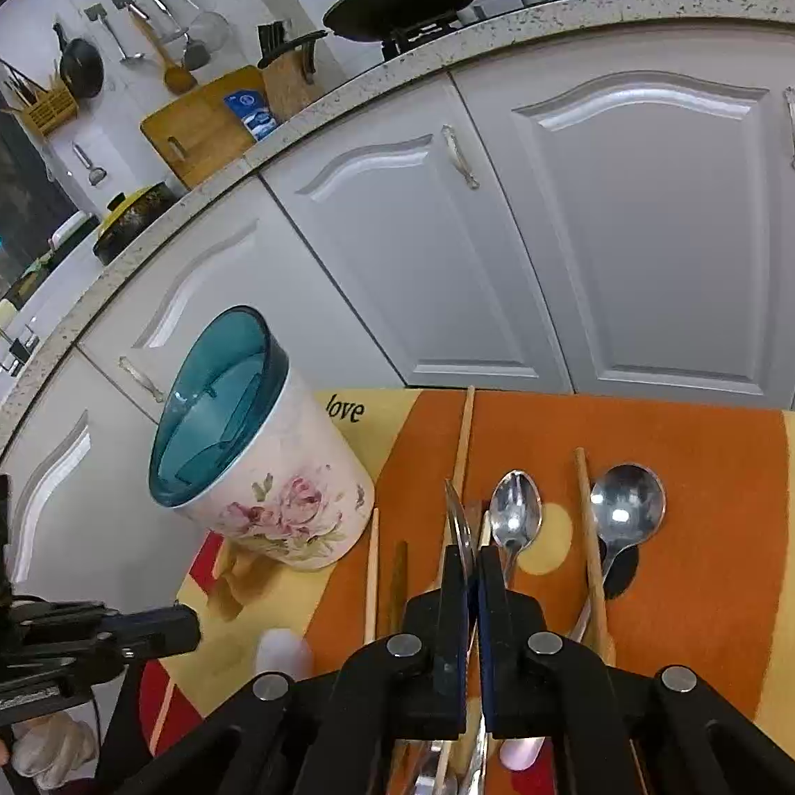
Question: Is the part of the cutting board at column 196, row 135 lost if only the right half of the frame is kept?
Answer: yes

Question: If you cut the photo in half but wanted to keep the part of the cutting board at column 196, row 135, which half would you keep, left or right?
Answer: left

